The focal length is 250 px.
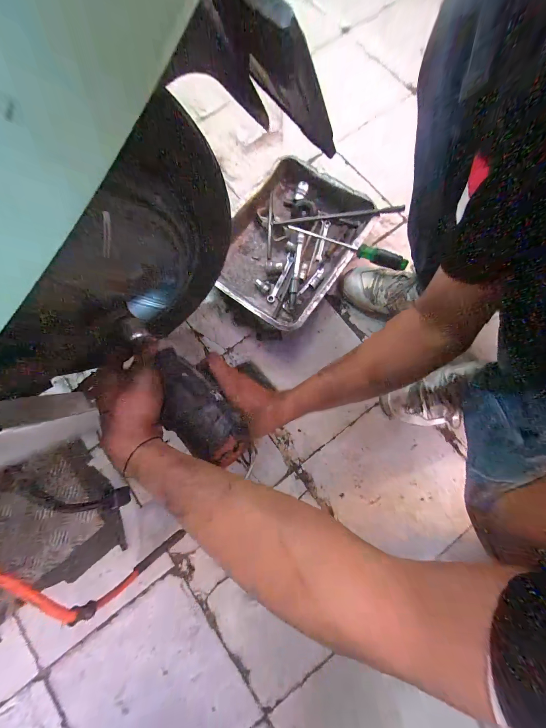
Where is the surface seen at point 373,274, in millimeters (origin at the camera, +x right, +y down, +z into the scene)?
(218, -196, 554)

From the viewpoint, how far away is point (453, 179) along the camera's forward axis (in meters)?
0.343

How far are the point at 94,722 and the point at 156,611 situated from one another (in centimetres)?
19.6

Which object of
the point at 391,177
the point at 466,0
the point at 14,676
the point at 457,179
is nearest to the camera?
the point at 466,0

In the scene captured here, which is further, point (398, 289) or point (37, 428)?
point (398, 289)

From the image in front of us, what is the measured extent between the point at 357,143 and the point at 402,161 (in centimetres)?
23.9

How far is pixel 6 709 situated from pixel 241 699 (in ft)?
1.425

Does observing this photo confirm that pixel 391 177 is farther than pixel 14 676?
Yes

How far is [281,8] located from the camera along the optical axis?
0.164 meters

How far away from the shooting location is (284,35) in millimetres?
181

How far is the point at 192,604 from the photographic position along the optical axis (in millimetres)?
502

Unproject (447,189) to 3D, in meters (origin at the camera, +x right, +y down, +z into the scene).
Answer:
(0.242, -0.242, 0.352)

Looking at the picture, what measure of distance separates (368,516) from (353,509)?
32 mm

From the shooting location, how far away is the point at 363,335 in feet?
1.925

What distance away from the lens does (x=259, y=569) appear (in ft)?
0.616

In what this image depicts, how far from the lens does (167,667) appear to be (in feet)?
1.577

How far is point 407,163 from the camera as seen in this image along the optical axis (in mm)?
954

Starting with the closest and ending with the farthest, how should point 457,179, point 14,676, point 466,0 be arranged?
point 466,0
point 457,179
point 14,676

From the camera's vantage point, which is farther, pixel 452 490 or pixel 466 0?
pixel 452 490

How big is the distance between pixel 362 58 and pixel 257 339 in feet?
2.708

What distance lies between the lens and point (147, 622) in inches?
19.49

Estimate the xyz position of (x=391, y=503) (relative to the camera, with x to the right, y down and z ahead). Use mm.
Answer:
(246, 290, 527)

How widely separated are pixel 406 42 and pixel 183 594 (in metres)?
1.471
